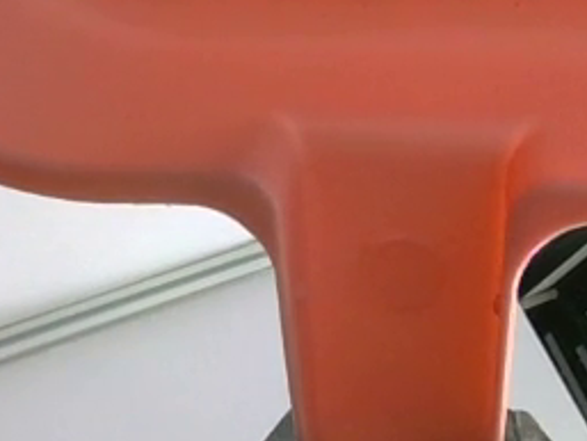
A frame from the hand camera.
**Question:** which of point (140, 19) and point (256, 398) does the camera see from farther away
Reply in plain English.
**Answer:** Of the two, point (140, 19) and point (256, 398), the farther is point (256, 398).

**Question:** which of point (60, 314) and point (421, 21) does the camera see from farther away
Reply in plain English.
**Answer:** Of the two, point (60, 314) and point (421, 21), the farther is point (60, 314).

**Question:** how far point (133, 119) from point (256, 398)
Measure in mm. Reply in plain English.
**Answer:** A straight line from point (133, 119) to point (256, 398) would be 970 mm long.

**Question:** how far away is point (60, 314) from point (421, 21)
Measure in mm. Reply in plain English.
**Answer:** Point (60, 314) lies at a distance from point (421, 21) of about 962 mm.

